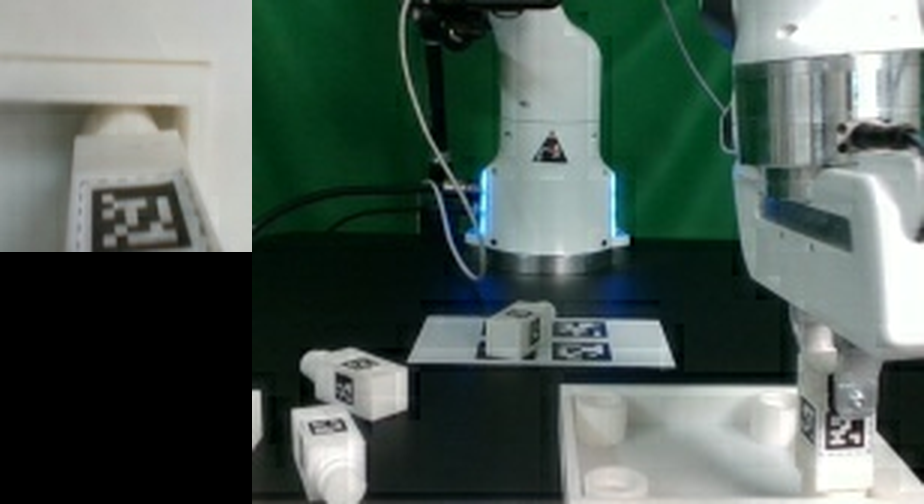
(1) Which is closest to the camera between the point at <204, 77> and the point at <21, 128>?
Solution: The point at <204, 77>.
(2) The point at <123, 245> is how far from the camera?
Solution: 78 millimetres.
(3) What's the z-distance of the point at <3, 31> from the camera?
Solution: 115 millimetres.
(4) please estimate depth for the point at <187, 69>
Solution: 120 millimetres.
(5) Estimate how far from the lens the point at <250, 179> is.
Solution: 126 millimetres.
